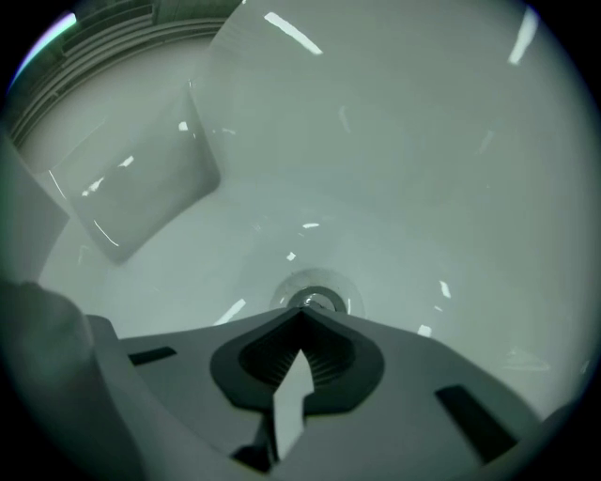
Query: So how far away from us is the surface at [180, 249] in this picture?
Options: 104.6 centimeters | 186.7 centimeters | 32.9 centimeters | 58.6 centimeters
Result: 32.9 centimeters
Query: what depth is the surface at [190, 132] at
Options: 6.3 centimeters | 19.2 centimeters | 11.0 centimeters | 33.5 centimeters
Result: 33.5 centimeters
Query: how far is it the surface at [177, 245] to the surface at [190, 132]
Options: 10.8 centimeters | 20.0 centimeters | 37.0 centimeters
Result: 37.0 centimeters
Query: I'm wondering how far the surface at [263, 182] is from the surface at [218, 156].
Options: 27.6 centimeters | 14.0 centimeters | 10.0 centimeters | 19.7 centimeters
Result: 19.7 centimeters
